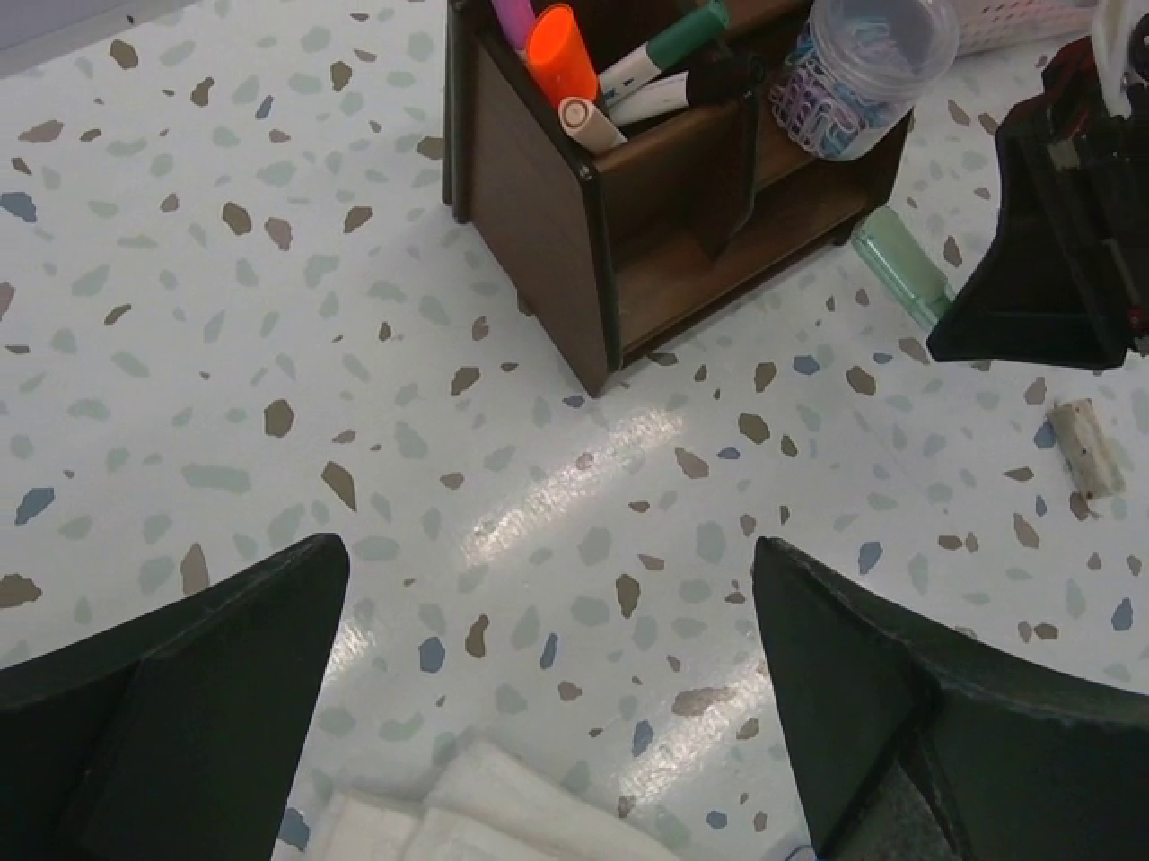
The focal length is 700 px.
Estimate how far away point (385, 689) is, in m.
0.312
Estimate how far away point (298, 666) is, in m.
0.122
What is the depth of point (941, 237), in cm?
42.3
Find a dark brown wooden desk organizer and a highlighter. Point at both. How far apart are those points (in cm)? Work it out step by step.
Dark brown wooden desk organizer: at (701, 237), depth ~ 34.0 cm
Highlighter: at (561, 67), depth ~ 24.5 cm
Difference in the image plane ~ 7.3 cm
Depth difference = 34.0 - 24.5 = 9.5 cm
Straight-line distance = sqrt(difference in the image plane**2 + depth difference**2) = sqrt(7.3**2 + 9.5**2) = 12.0 cm
